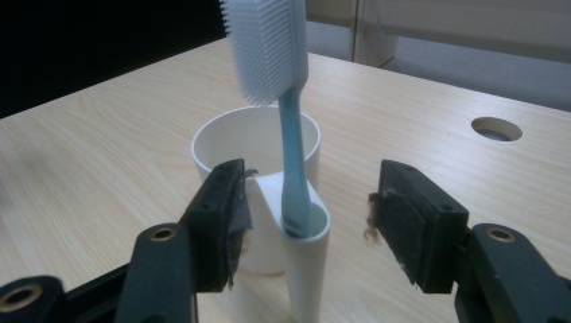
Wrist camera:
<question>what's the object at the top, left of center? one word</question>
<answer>Toothbrush</answer>
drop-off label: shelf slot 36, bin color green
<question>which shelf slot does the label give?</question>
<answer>The label gives shelf slot 36.</answer>
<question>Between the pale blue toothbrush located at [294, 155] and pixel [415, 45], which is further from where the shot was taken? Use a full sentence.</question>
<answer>Of the pair pixel [415, 45] and the pale blue toothbrush located at [294, 155], the one farther out is pixel [415, 45].</answer>
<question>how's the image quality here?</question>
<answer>Slightly soft and hazy</answer>
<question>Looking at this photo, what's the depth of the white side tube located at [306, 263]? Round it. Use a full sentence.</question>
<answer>The estimated depth of the white side tube located at [306, 263] from the camera is 13 centimeters.</answer>
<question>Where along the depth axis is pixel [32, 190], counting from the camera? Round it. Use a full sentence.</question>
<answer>Relative to the camera, pixel [32, 190] sits at a depth of 29 centimeters.</answer>
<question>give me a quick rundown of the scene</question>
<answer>A light blue toothbrush stands in the narrow tube of a white holder, which also has a wider cup behind it. The holder sits on a light wood-grain table with a round hole toward the right. Two dark gripper fingers are open on either side of the tube.</answer>
